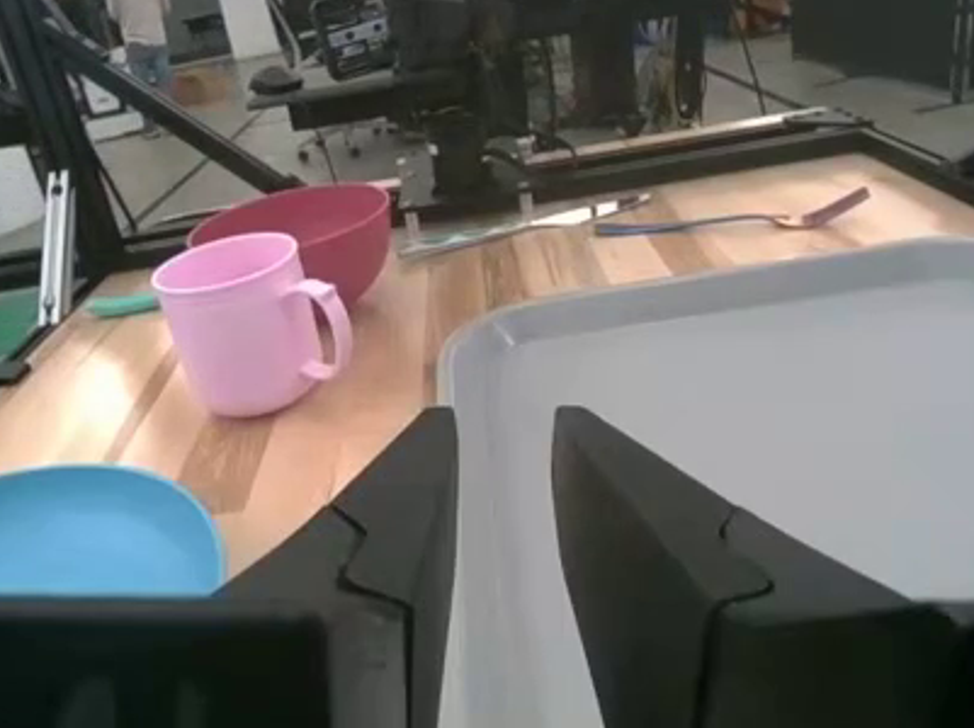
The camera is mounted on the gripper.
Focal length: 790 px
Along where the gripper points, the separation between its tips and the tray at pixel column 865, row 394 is 24.7 cm.
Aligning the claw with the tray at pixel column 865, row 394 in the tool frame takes 20.2 cm right and 12.2 cm down.
